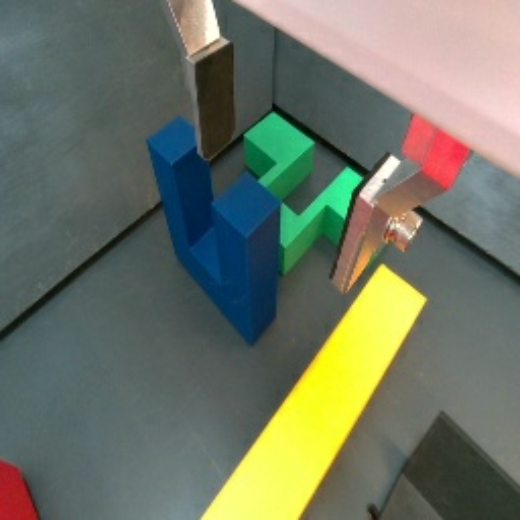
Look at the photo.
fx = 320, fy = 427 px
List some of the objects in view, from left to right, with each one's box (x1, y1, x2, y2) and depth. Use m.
blue U-shaped block: [148, 118, 280, 343]; 0.196 m
yellow rectangular block: [203, 266, 427, 520]; 0.178 m
green zigzag block: [244, 114, 362, 274]; 0.322 m

